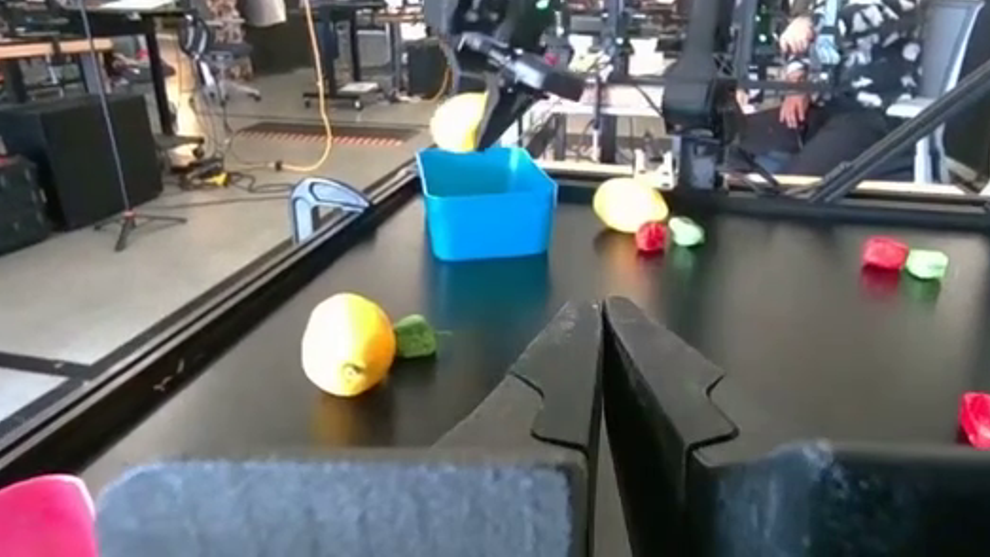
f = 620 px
The gap from the gripper tips to the yellow lemon seen at (349, 345) is around 28.3 centimetres.
